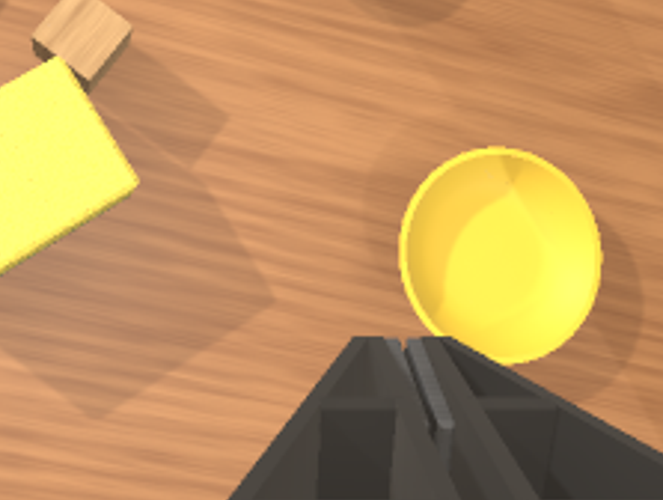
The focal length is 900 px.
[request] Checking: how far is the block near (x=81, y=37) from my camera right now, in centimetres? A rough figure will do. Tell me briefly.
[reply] 34 centimetres.
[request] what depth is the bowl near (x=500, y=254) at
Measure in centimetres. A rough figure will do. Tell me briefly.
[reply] The depth is 41 centimetres.
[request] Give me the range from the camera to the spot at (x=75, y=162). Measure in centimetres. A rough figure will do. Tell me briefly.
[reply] I'd say 32 centimetres.
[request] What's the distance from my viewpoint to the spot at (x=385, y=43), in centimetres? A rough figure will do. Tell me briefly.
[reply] That's 40 centimetres.
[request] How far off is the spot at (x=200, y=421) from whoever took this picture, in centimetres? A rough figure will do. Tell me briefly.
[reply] 37 centimetres from the camera.
